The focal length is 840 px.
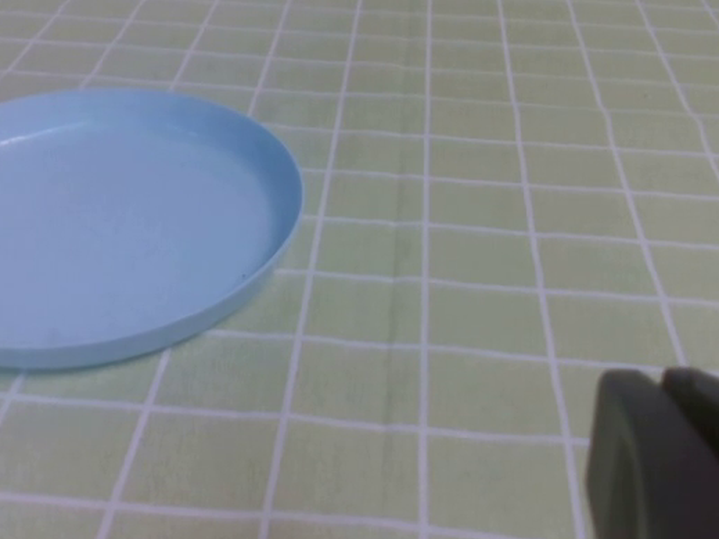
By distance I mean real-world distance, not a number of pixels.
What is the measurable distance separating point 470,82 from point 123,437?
0.311 meters

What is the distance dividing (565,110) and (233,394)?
276 millimetres

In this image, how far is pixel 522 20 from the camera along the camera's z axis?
1.893 feet

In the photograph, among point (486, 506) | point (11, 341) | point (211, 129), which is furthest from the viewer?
point (211, 129)

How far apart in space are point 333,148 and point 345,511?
221 mm

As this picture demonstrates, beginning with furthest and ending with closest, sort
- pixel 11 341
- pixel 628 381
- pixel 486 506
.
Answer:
pixel 11 341
pixel 486 506
pixel 628 381

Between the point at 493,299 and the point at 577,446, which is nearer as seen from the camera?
the point at 577,446

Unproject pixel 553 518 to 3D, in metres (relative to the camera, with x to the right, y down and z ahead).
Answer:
(0.062, 0.079, 0.269)

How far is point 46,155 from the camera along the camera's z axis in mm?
414

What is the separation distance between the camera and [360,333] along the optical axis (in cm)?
33.2

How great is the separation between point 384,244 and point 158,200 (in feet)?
0.353

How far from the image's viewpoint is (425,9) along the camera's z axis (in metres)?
0.585

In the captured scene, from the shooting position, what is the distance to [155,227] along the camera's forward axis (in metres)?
0.374

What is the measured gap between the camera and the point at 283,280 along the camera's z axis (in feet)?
1.161

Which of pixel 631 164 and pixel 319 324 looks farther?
pixel 631 164

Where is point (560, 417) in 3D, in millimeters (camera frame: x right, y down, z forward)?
(72, 53, 302)

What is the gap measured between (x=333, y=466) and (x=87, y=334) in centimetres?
11.1

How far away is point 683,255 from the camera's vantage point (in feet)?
1.249

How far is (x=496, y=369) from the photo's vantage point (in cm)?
32.0

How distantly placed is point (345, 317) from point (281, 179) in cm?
9.0

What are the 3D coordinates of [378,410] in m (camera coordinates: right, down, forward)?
(0.007, 0.051, 0.300)

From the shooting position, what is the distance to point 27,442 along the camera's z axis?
0.282 meters

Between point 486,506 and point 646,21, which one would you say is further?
point 646,21
